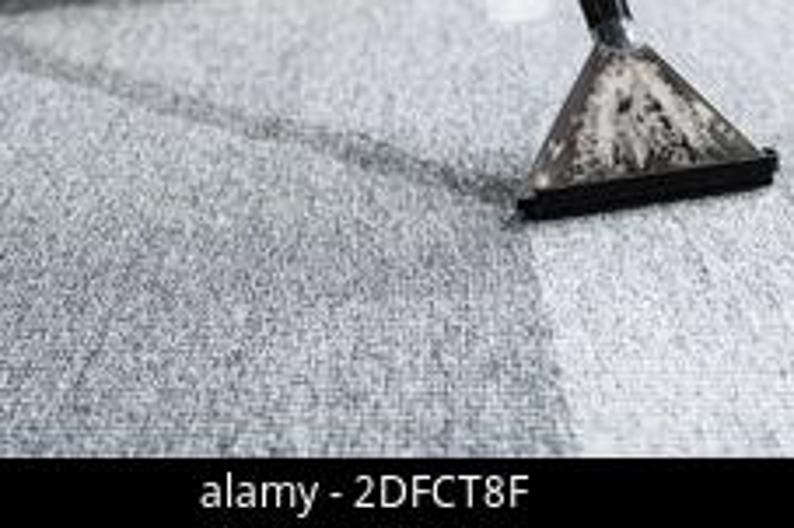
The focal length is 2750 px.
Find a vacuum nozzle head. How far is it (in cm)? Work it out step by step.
Position in the image: (638, 141)
Edge pixels: (540, 152), (771, 152)
Apparent size = 771 - 540 = 231 px
True size ≈ 21.2 cm
Distance = focal length × true size / apparent size = 2750 × 21.2 / 231 = 252.4 cm
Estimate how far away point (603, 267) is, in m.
2.418
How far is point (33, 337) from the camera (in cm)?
231.3
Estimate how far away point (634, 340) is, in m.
2.301
